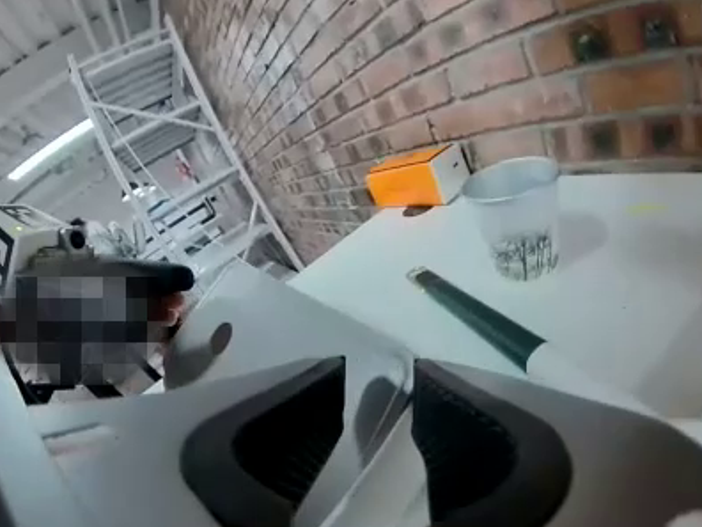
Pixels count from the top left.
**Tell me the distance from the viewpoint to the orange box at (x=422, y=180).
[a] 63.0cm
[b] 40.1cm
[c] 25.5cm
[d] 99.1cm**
b

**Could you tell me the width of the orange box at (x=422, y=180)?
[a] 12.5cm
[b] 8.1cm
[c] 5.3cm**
b

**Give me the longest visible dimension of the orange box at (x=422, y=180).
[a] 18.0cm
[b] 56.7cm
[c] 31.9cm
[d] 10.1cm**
a

